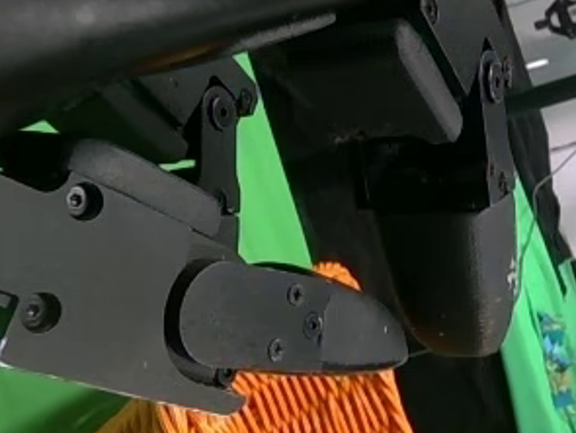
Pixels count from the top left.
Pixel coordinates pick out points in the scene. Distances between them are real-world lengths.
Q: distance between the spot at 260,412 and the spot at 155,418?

Approx. 6.6 inches

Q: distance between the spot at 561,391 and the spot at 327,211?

Approx. 14.0 inches

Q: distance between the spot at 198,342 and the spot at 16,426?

Approx. 7.9 inches

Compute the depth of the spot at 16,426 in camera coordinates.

Approx. 11.4 inches

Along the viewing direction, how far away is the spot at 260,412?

Approx. 15.4 inches

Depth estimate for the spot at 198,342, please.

Approx. 4.6 inches

